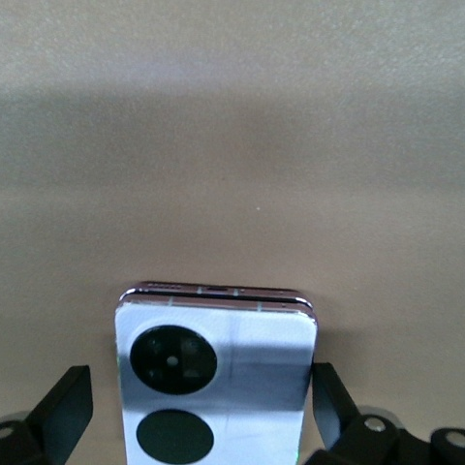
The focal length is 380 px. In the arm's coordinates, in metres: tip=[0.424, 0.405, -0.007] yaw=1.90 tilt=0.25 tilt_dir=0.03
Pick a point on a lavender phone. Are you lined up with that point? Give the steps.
Lavender phone: at (216, 388)
Spot straight below the gripper: (202, 370)
Offset right in the image ≈ 0.008 m
Offset up in the image ≈ 0.008 m (as if seen from straight overhead; perspective puts the point's pixel below the landing spot)
Image right, in the arm's axes = (cos(yaw), sin(yaw)) = (cos(1.90), sin(1.90)) = (-0.323, 0.946)
Image up, in the arm's axes = (-sin(yaw), cos(yaw)) = (-0.946, -0.323)
Move = offset right × image right + offset up × image up = 0.008 × (-0.323, 0.946) + 0.008 × (-0.946, -0.323) = (-0.010, 0.005) m
Target = tip + move = (0.424, 0.405) + (-0.010, 0.005) = (0.414, 0.410) m
Length of the move = √((-0.010)² + 0.005²) = 0.011 m
Lined up (within 0.02 m)? 0.011 < 0.02, so yes
